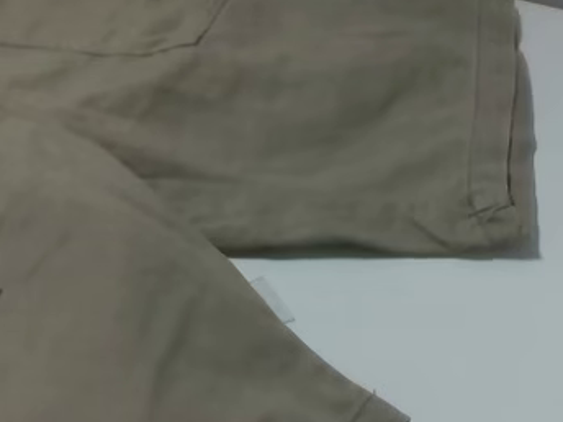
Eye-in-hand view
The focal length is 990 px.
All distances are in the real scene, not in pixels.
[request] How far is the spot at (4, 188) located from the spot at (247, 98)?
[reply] 14.9 cm
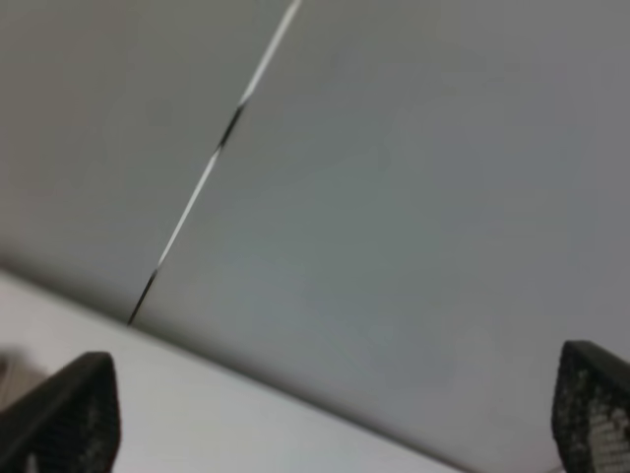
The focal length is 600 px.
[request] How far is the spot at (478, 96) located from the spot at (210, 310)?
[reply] 28.1 cm
